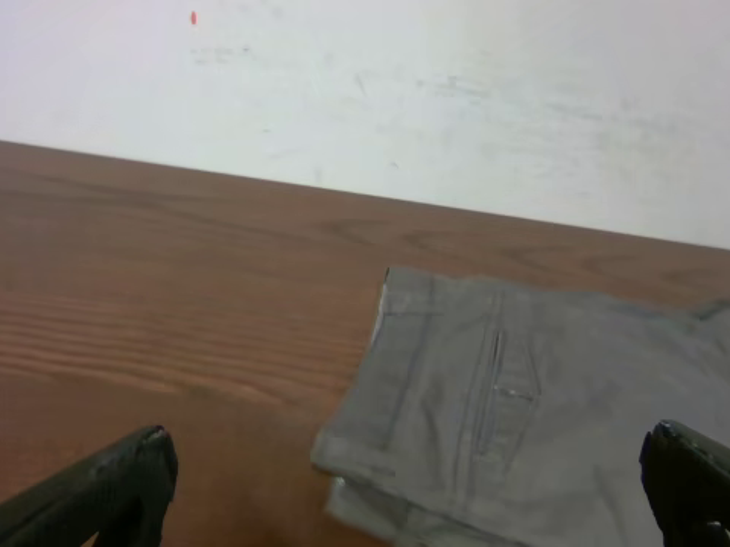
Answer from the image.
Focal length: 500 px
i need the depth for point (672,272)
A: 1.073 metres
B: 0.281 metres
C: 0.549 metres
C
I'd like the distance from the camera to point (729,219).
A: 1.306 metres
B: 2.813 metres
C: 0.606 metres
C
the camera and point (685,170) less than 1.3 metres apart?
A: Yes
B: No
A
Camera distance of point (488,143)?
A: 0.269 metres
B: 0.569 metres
B
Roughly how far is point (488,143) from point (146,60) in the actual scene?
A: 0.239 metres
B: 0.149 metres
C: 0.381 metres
C
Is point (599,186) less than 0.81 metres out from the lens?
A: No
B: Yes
B
